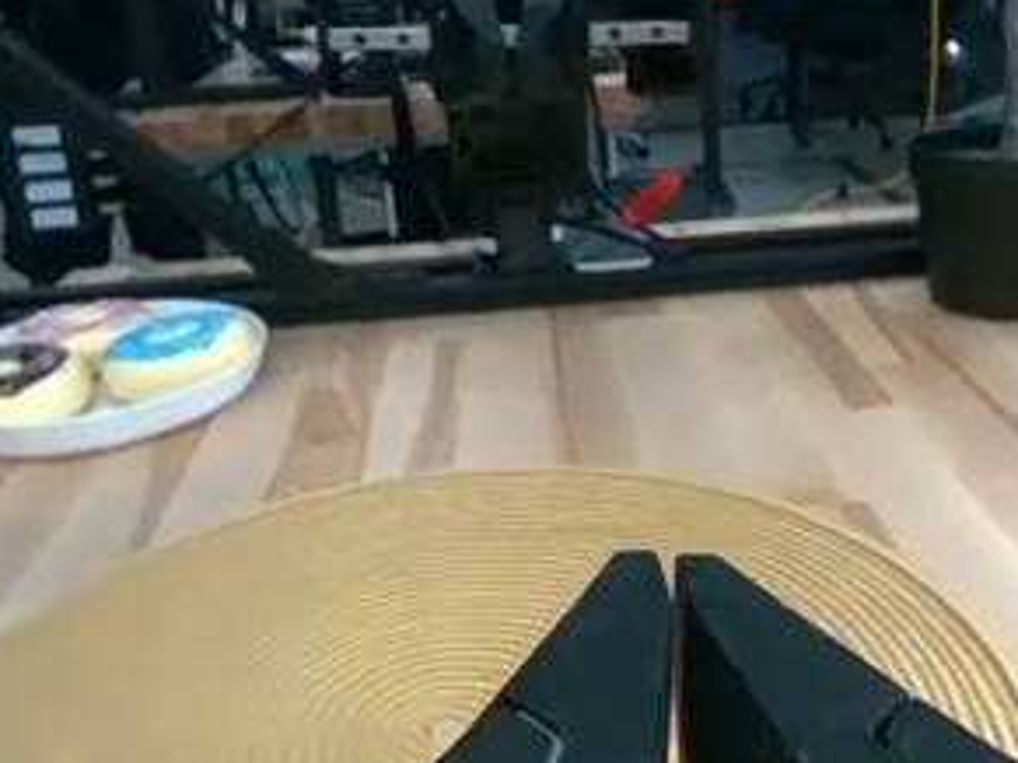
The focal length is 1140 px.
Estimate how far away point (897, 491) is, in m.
0.488
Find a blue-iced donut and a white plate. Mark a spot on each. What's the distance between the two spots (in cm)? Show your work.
Blue-iced donut: at (190, 344), depth ≈ 61.6 cm
White plate: at (113, 425), depth ≈ 57.0 cm
Gap in the image plane ≈ 4.9 cm
Depth gap = 61.6 - 57.0 = 4.6 cm
Distance = √(gap in the image plane² + depth gap²) = √(4.9² + 4.6²) = 6.7 cm
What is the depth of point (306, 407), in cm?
61.2
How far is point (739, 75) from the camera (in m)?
5.093
